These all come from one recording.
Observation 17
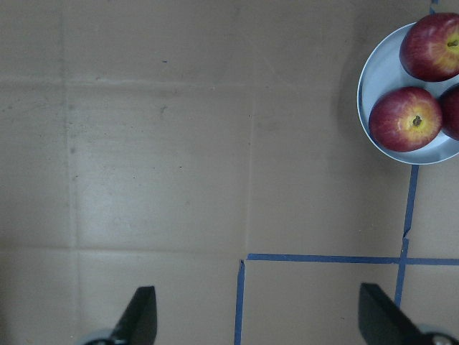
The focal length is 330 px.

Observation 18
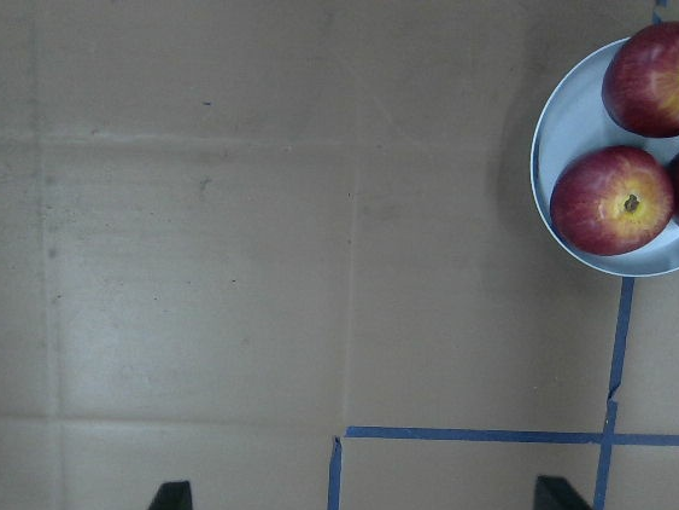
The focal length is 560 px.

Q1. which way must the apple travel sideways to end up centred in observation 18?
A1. left

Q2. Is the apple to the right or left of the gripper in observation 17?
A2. right

